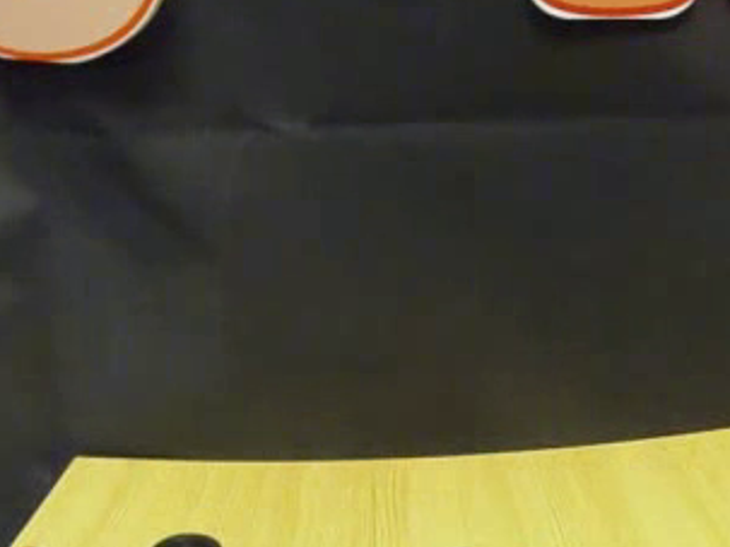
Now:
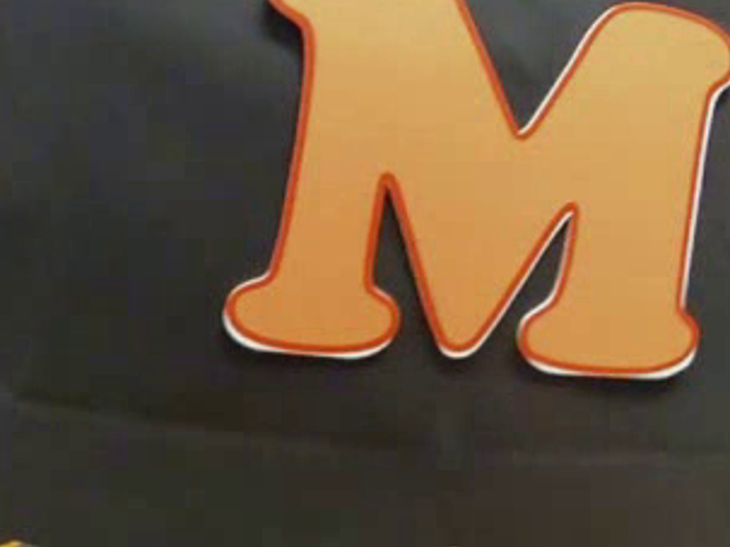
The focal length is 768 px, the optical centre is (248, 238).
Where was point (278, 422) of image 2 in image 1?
[596, 101]
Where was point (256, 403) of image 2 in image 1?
[571, 83]
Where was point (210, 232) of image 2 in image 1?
out of view
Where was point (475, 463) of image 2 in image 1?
out of view
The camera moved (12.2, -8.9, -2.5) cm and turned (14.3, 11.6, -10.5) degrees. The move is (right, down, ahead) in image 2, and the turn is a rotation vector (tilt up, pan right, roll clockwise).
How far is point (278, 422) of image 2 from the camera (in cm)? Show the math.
Match in image 1: (596, 101)
Lens distortion: too large to triangulate
Depth by eye ~ 55.6 cm
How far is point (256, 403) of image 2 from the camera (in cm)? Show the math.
Match in image 1: (571, 83)
Lens distortion: too large to triangulate
Depth by eye ~ 55.5 cm
